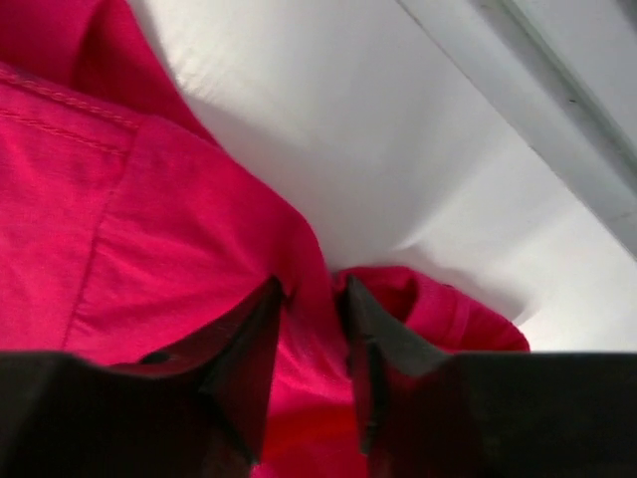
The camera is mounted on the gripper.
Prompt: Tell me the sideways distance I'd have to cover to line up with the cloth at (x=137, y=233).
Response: Lining my fingers up with the cloth at (x=137, y=233) takes a sideways move of 5.3 centimeters to the left.

